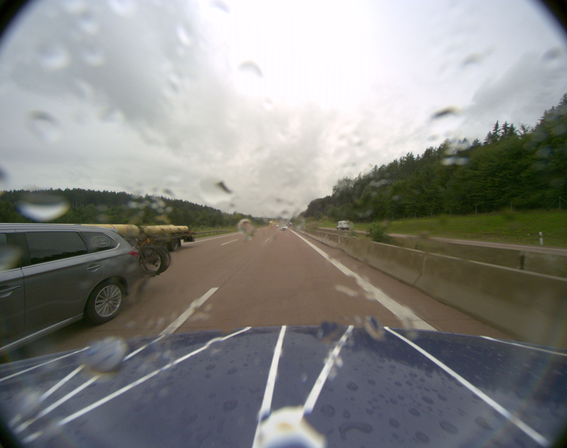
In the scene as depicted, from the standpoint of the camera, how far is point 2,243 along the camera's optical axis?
232cm

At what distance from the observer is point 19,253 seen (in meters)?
2.42

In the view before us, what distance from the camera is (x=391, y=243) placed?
9521mm

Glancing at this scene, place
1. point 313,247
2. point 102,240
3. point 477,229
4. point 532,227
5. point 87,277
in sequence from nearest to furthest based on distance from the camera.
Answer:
point 87,277
point 102,240
point 313,247
point 532,227
point 477,229

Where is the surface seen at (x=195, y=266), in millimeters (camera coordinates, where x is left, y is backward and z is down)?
(3747, -8317, 1702)

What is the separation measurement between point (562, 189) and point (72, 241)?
4176cm

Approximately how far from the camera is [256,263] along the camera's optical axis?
28.6 ft

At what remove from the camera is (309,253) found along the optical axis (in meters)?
10.8

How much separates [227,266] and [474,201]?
4490cm

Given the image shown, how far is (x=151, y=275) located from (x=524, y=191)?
42.9m

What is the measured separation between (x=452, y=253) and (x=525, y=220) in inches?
1156

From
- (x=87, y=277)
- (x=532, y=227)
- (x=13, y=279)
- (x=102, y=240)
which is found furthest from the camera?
(x=532, y=227)

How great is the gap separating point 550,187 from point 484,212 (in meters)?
9.39

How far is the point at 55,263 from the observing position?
8.77 feet

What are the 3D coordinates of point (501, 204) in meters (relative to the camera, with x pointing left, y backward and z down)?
(-33.98, -31.22, -3.34)

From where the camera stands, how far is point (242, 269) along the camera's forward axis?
7.63m

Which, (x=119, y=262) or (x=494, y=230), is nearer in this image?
(x=119, y=262)

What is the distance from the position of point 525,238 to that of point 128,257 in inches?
1304

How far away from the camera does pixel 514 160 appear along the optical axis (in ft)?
95.0

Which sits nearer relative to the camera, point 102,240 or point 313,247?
point 102,240

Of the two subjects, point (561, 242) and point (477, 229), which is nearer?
point (561, 242)

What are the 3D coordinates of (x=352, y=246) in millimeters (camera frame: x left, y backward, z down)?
(-3095, -9129, 944)

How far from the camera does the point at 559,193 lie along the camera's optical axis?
2380 centimetres
